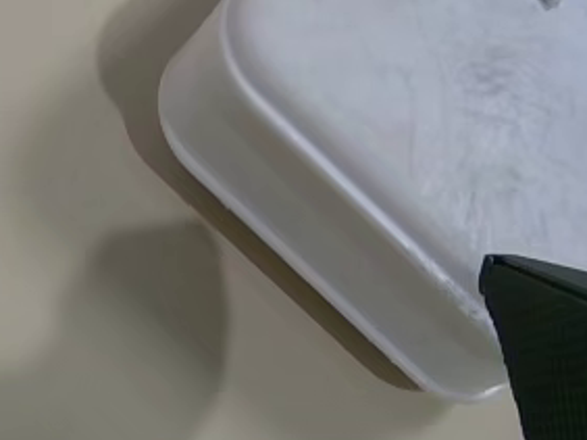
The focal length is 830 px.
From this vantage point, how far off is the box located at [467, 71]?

146 mm.

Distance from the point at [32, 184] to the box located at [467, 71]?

75 mm.

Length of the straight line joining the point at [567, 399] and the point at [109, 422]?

64 mm.

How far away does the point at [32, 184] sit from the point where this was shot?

127 mm.

